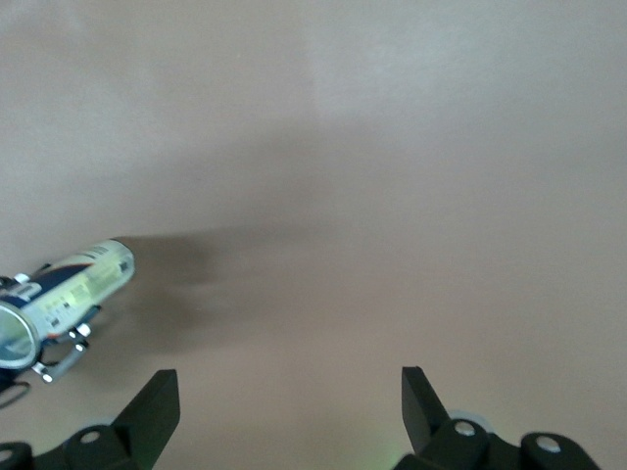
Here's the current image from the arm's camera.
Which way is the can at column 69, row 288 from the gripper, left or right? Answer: Easy: left.
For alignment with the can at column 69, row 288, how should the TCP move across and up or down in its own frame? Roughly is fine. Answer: It's 27 centimetres to the left and 3 centimetres down in the gripper's frame.
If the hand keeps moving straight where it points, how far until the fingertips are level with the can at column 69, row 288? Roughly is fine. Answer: Roughly 28 centimetres ahead of the tips.
